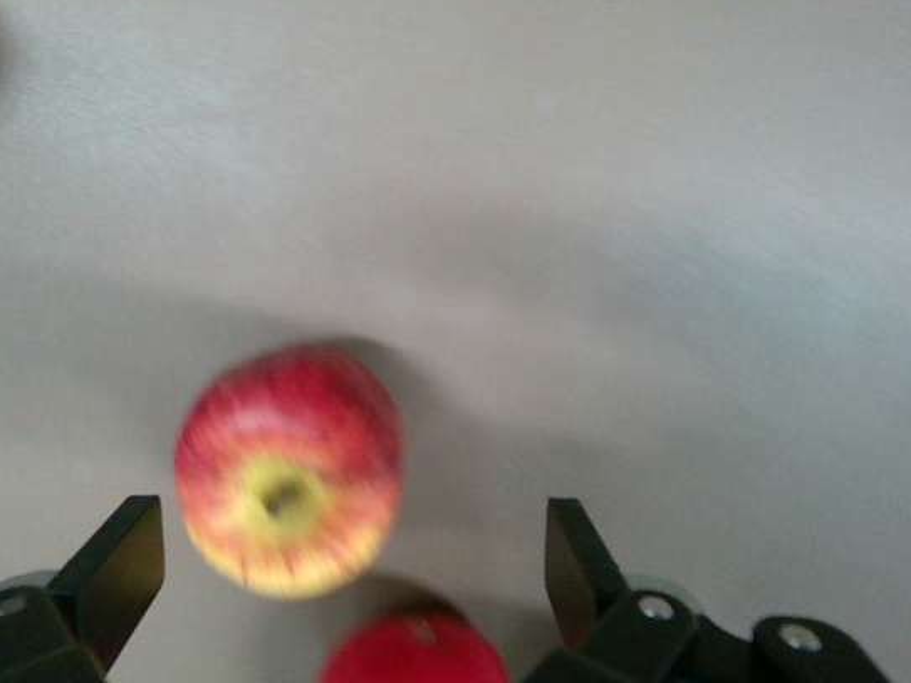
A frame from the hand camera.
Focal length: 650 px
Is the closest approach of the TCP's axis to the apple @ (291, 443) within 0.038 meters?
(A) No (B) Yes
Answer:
B
